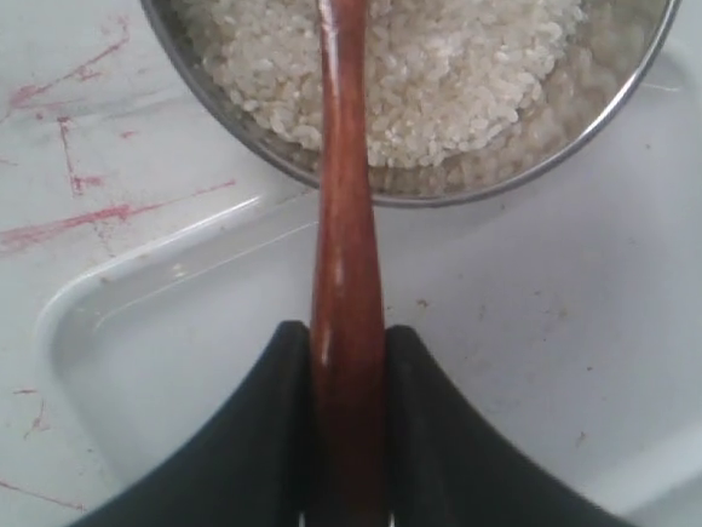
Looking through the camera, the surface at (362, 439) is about 96 mm away.
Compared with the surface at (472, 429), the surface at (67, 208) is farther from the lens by 104 mm.
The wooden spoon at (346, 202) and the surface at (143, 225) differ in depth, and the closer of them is the wooden spoon at (346, 202).
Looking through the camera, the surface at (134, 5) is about 181 mm away.
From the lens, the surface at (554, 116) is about 164 mm away.
